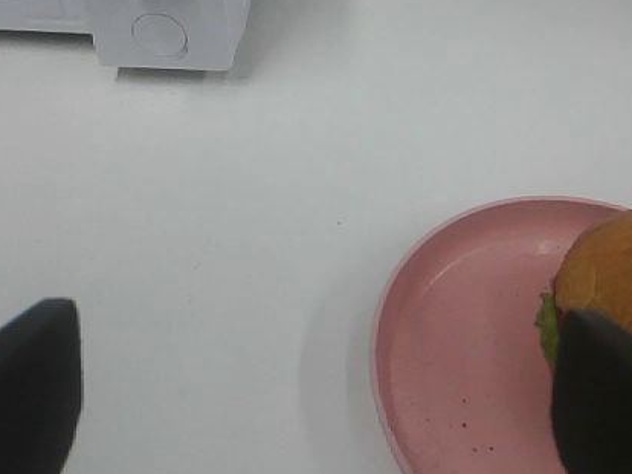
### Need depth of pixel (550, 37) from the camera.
56.1 cm

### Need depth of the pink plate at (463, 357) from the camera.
38.8 cm

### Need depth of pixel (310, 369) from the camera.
39.3 cm

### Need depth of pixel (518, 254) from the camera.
42.4 cm

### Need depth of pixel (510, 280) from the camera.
41.5 cm

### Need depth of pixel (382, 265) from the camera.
43.2 cm

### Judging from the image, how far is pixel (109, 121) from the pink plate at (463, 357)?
27.8 cm

